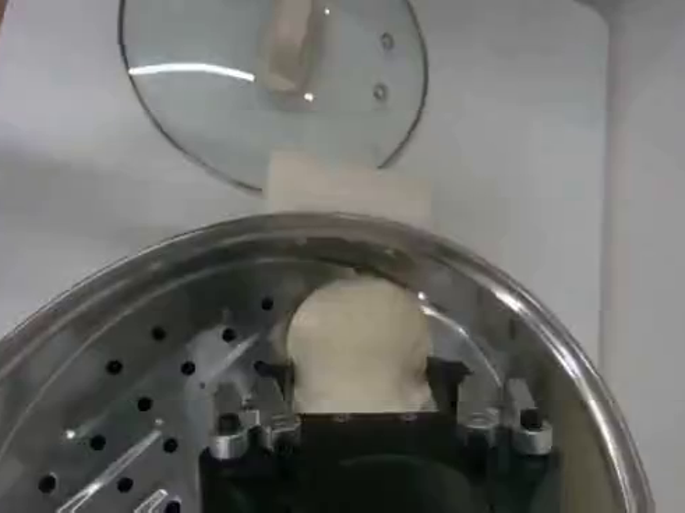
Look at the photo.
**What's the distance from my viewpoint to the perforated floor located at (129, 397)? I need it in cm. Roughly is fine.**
About 21 cm

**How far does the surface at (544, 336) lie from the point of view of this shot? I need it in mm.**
About 194 mm

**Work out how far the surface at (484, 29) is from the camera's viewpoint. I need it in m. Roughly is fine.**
About 0.50 m

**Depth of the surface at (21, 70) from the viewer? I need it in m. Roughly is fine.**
About 0.36 m

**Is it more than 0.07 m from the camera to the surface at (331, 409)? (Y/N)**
Y

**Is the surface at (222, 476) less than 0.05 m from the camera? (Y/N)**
N

